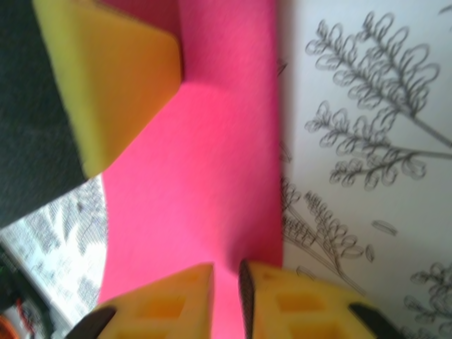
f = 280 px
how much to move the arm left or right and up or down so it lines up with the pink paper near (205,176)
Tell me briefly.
About 0.3 inches left and 1.3 inches up.
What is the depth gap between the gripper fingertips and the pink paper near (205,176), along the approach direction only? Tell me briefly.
I'd say 0.4 inches.
